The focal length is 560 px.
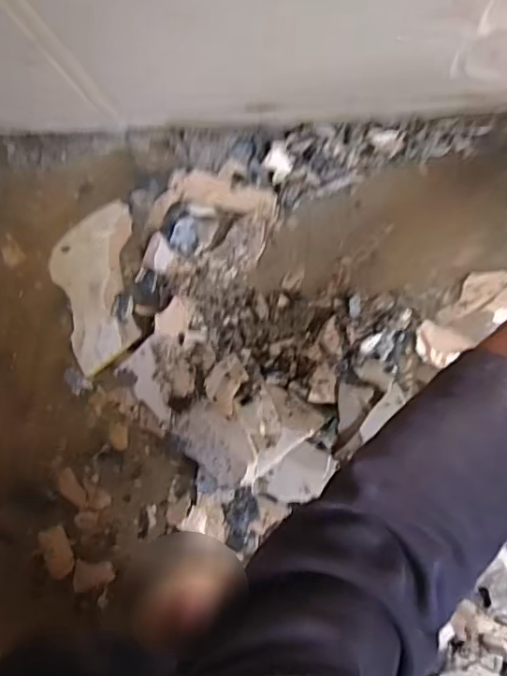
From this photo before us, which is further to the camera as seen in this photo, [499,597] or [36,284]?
[36,284]

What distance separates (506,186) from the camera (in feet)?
1.630

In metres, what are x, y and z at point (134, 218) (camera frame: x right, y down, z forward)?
(-0.111, -0.109, 0.514)

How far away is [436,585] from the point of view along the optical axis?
25.7cm

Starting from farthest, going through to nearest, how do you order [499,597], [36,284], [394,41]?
[36,284] → [499,597] → [394,41]

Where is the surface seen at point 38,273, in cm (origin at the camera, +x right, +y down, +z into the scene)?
(-20.7, -6.2, 52.6)

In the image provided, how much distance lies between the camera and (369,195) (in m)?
0.502

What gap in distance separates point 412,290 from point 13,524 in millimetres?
428

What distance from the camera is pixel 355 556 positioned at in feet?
0.795

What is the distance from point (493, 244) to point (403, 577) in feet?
1.096

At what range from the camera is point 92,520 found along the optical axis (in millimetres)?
516

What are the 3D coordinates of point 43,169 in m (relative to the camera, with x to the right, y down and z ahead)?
(-0.196, -0.156, 0.515)

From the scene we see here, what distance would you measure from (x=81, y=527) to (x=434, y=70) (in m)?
0.464

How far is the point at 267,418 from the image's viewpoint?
48.1 centimetres

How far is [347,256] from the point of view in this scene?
50.3 centimetres

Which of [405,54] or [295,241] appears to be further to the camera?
[295,241]

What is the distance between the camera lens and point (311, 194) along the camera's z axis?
501mm

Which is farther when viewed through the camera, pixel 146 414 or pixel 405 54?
pixel 146 414

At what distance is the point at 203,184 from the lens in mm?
506

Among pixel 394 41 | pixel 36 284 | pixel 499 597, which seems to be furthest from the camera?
pixel 36 284

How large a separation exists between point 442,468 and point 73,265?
15.06 inches

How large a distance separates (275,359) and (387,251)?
135 mm

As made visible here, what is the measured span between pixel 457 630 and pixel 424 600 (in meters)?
0.286
